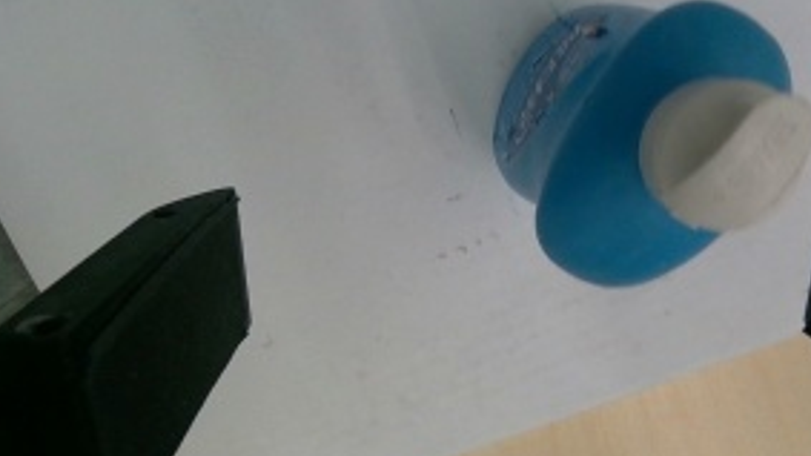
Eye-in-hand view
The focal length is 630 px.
Query: Is the white cap seen at (729, 130) more than 1 cm wide, edge to edge? Format: JSON
Result: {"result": true}
